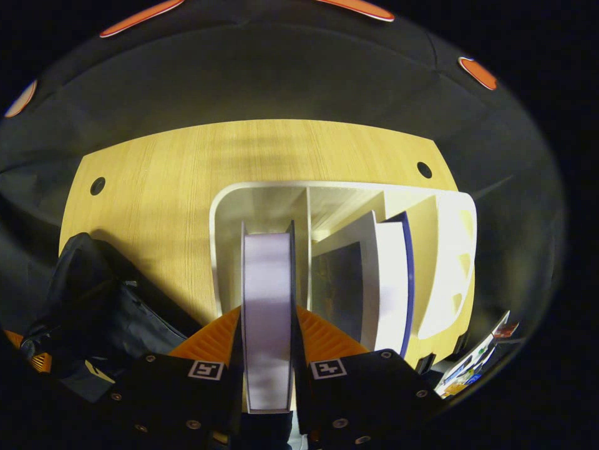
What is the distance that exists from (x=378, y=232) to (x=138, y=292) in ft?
1.102

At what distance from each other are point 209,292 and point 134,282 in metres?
0.133

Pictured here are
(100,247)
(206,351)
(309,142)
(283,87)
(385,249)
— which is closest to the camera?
(206,351)

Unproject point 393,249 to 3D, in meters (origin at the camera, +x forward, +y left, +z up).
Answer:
(0.112, -0.058, -0.016)

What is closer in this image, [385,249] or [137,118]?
[385,249]

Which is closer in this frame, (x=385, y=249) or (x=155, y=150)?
(x=385, y=249)

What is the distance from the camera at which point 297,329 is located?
111mm

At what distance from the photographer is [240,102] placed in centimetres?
33.4

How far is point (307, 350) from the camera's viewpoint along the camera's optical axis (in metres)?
0.085

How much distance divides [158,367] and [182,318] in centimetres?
26.4

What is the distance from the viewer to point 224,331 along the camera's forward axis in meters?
0.101

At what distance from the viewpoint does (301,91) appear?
12.44 inches

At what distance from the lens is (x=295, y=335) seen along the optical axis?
4.18 inches

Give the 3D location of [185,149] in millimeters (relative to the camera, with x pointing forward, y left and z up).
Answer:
(359, 242, 195)

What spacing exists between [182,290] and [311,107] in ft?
1.621

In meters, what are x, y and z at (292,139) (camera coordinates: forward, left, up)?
(0.401, 0.008, 0.210)

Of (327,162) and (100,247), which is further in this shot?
(327,162)

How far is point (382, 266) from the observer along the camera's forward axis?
10.8cm

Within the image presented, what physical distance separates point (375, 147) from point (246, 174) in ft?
1.043

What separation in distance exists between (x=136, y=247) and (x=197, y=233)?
0.136m

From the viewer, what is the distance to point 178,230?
315 mm

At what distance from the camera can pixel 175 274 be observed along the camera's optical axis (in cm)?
29.4

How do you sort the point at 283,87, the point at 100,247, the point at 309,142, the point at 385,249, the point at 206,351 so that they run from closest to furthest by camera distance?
the point at 206,351 → the point at 385,249 → the point at 100,247 → the point at 283,87 → the point at 309,142
